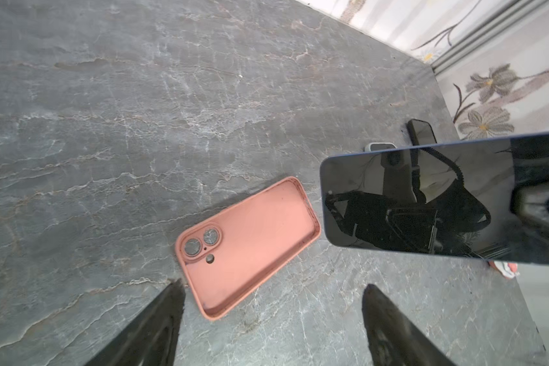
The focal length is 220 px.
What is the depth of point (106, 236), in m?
0.171
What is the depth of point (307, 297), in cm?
23.1
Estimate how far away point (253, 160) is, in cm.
25.3
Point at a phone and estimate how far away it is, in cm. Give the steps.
Position in the image: (477, 199)
Edges: (448, 144), (448, 255)
Apparent span = 255 - 144 = 111 px
Real span: about 6.8 cm
Depth = focal length * real span / apparent span = 220 * 6.8 / 111 = 13.5 cm
